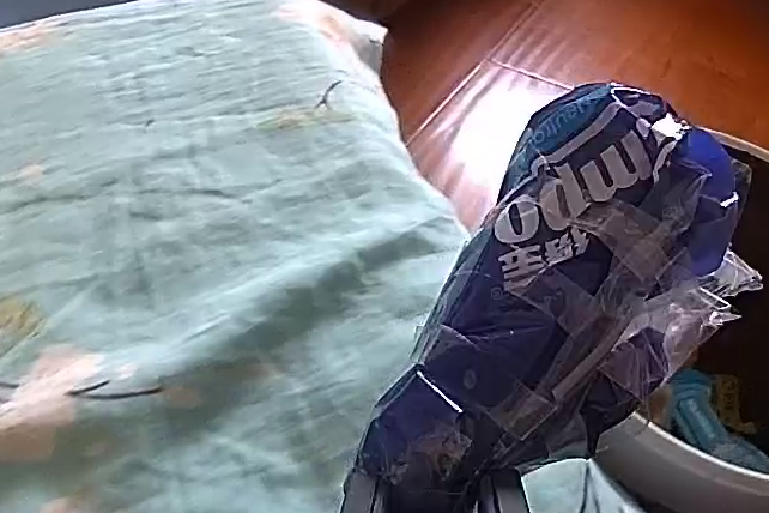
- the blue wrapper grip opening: 3.9 centimetres.
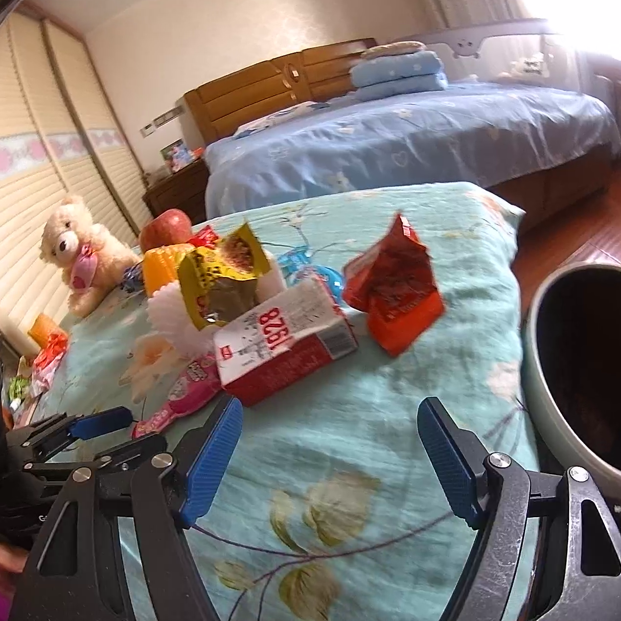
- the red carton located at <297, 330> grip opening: 5.4 centimetres.
